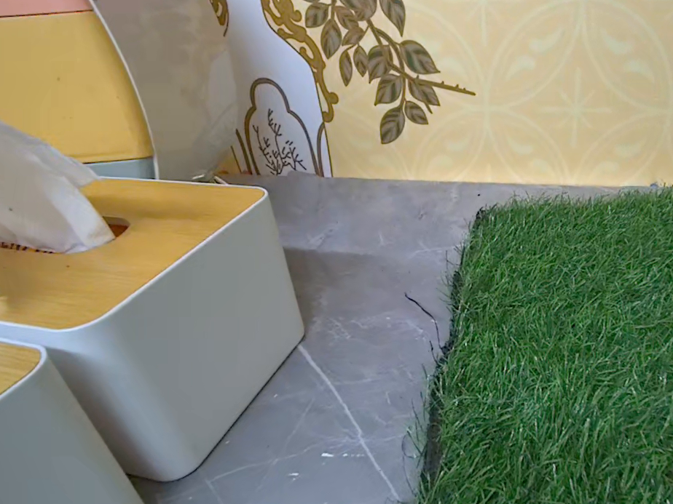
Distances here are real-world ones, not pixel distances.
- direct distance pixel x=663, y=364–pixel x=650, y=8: 13.1 in
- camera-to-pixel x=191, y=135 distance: 17.9 in
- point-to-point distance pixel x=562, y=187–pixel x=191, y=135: 13.8 in
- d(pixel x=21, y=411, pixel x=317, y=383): 5.5 in
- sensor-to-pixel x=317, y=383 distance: 12.1 in
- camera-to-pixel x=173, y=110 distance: 16.8 in
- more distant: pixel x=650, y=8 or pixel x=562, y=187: Pixel x=562, y=187
